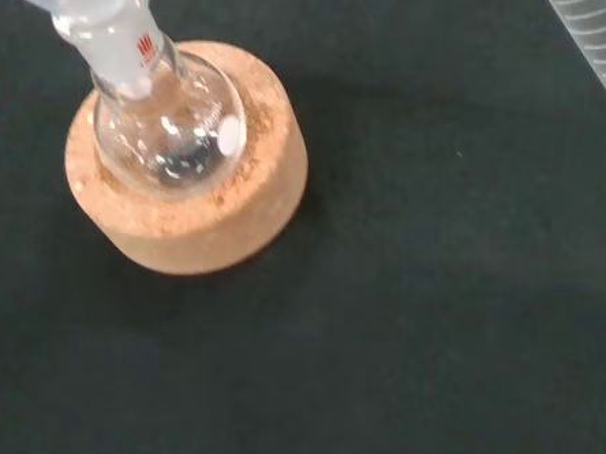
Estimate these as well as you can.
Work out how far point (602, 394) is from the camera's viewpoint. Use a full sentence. The distance from the camera to point (602, 394) is 24.0 centimeters.
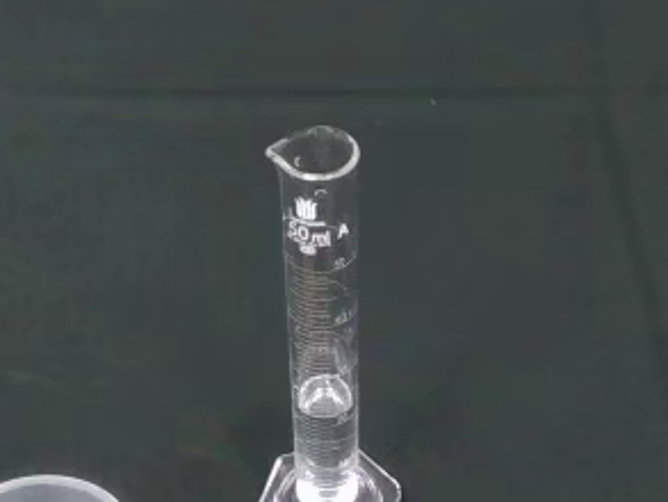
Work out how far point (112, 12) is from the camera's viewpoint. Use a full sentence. The distance from the camera to point (112, 12) is 85.7 centimeters.
